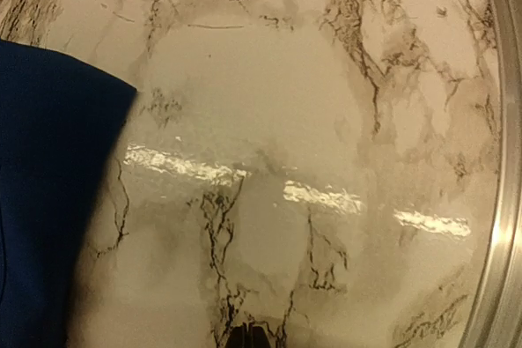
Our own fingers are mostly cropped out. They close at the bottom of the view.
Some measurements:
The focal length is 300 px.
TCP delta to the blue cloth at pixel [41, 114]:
74 millimeters to the left, then 73 millimeters up, then 27 millimeters forward
